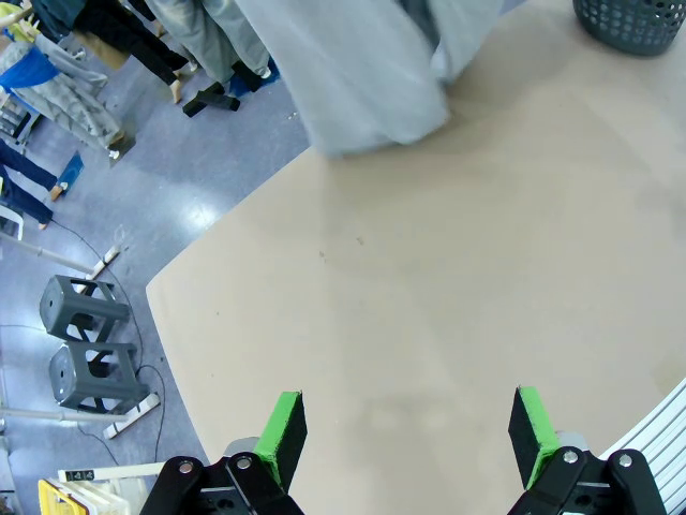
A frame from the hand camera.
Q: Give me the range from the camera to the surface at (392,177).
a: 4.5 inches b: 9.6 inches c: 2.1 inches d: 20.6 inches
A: d
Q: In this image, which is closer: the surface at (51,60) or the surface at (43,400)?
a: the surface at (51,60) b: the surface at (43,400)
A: a
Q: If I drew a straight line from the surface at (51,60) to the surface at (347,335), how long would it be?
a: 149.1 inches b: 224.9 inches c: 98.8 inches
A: c
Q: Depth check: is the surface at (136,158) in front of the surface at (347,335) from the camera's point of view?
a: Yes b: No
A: b
